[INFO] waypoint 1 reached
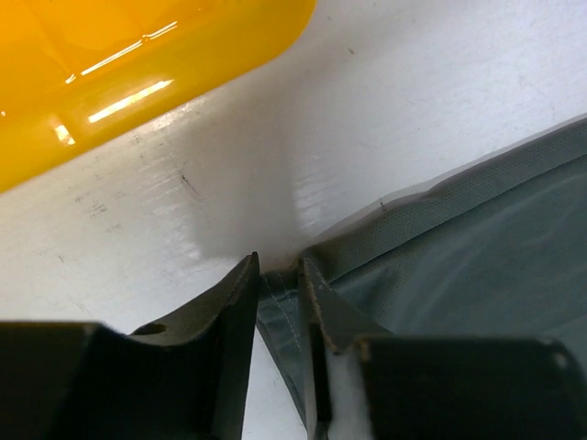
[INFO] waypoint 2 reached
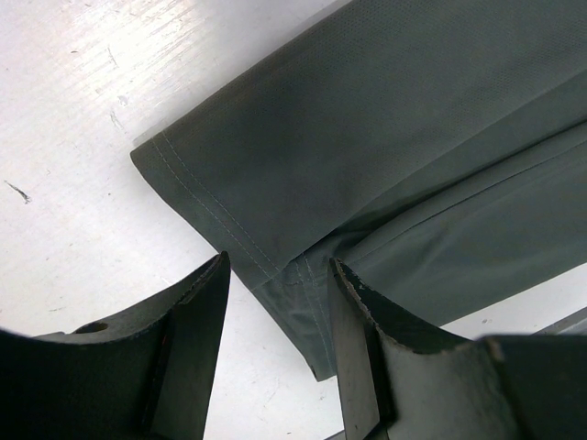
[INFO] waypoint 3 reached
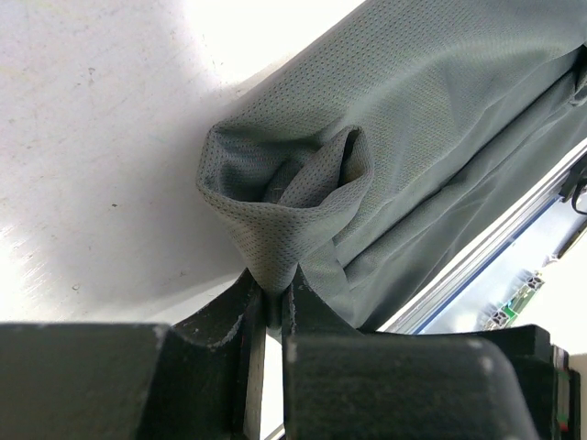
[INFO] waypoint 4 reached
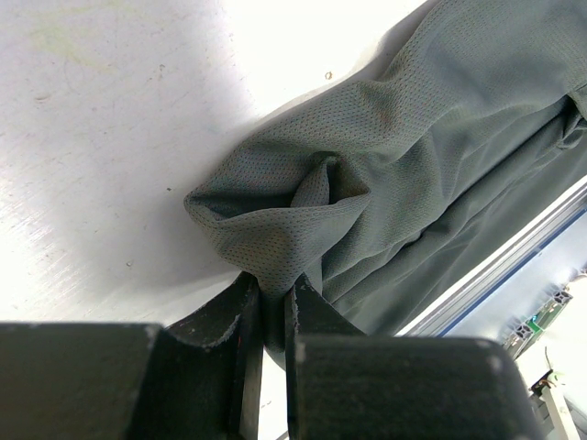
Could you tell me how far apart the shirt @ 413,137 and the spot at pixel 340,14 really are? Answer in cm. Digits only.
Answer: 5.2
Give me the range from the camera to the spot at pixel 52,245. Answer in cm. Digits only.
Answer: 9.8
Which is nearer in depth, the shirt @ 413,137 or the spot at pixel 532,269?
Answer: shirt @ 413,137
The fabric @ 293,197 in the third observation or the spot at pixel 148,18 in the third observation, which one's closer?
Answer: spot at pixel 148,18 in the third observation
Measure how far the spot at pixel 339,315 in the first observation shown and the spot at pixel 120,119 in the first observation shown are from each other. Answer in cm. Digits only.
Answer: 10.5
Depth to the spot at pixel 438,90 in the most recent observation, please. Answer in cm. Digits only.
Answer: 12.8
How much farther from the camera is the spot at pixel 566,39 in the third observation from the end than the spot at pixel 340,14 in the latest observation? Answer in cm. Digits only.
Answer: 7.8
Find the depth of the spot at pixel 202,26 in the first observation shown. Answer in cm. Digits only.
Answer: 12.2
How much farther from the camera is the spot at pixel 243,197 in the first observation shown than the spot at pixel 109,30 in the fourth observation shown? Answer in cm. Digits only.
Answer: 7.4
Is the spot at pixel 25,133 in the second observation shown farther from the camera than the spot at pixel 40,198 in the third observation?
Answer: yes
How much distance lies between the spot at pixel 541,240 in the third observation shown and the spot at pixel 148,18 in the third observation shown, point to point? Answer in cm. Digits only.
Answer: 68.2
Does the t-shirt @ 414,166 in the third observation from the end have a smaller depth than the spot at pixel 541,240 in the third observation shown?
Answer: yes
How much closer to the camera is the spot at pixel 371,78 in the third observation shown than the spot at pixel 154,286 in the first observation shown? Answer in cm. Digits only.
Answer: 4.8
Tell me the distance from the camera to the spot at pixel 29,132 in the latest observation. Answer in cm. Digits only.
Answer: 7.9
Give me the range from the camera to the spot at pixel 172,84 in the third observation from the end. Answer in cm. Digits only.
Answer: 16.8
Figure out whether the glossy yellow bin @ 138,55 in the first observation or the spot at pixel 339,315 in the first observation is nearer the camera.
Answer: spot at pixel 339,315 in the first observation
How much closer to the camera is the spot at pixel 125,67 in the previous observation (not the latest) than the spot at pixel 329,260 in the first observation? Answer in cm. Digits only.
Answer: 8.8
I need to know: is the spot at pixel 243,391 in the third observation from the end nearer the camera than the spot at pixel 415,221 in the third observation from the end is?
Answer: no
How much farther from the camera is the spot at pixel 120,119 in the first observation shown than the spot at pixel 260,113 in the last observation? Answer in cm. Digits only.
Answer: 2.1
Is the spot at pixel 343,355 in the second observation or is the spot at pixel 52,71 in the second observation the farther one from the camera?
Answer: spot at pixel 52,71 in the second observation
